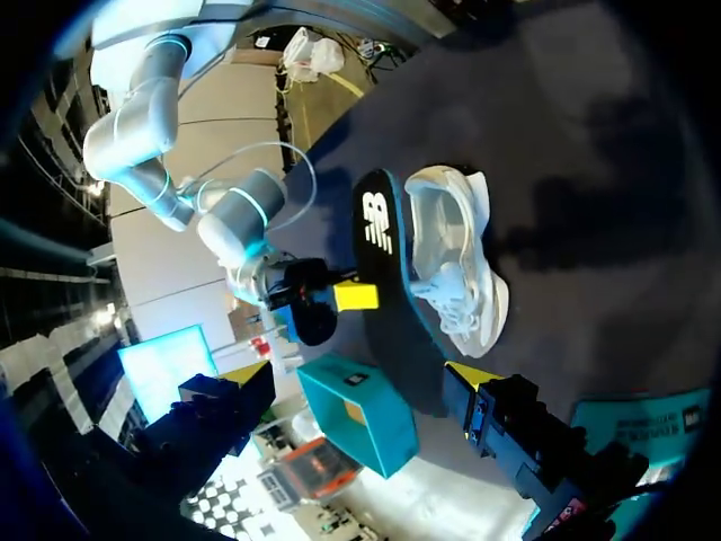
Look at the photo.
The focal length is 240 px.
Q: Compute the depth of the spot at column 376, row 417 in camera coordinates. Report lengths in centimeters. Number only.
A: 47.4
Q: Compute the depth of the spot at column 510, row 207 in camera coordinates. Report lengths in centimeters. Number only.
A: 27.5
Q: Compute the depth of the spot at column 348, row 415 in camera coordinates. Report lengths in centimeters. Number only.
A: 83.9
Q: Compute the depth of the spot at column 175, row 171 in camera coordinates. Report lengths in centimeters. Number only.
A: 151.1
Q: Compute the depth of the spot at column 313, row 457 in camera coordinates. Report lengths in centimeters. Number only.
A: 246.0
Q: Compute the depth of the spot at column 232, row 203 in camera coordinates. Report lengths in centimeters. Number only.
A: 34.6
